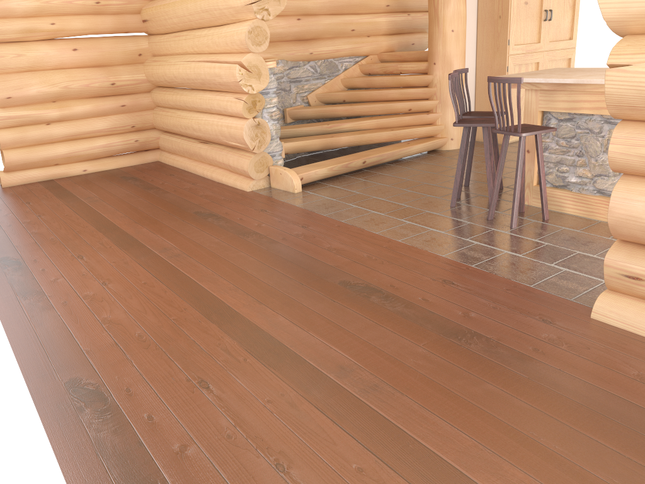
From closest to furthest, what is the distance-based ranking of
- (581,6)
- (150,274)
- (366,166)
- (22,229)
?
(150,274) < (22,229) < (366,166) < (581,6)

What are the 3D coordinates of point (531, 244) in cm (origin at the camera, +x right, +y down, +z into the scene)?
(174, 2, 466)

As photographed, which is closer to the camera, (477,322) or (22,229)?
(477,322)

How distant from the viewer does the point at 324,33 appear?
841 cm

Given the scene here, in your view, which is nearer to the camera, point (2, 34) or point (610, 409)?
point (610, 409)

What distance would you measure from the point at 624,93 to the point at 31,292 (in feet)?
14.2

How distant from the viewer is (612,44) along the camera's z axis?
10.9m

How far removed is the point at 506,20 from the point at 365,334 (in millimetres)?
6528

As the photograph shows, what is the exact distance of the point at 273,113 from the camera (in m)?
6.91

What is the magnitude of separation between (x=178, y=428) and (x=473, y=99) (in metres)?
7.68

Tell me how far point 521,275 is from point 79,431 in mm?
3054

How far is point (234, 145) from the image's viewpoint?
7062 mm

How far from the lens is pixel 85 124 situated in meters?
8.53

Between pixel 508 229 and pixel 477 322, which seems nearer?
pixel 477 322

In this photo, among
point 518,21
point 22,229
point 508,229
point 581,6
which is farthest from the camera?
point 581,6

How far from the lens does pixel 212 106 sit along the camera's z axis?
724cm

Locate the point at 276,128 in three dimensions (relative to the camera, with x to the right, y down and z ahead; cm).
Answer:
(-57, -142, 699)

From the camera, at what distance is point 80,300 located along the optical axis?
418 centimetres

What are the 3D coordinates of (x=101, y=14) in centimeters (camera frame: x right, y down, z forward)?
(-329, -339, 833)

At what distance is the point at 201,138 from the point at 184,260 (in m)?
3.54

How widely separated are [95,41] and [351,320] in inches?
273

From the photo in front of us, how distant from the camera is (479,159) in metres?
7.85

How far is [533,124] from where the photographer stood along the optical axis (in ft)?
17.8
